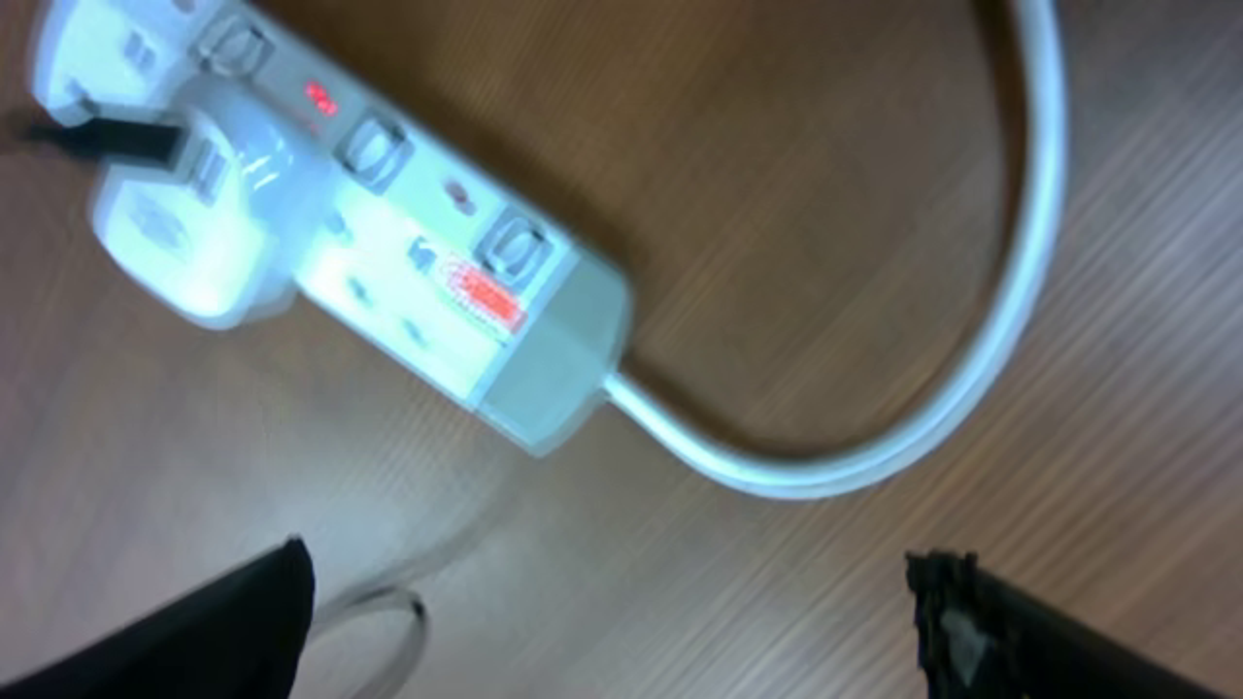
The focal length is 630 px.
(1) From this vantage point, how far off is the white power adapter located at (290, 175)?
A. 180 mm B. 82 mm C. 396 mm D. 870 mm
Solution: A
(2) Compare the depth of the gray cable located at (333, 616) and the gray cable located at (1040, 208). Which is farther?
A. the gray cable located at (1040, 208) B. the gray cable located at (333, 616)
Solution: B
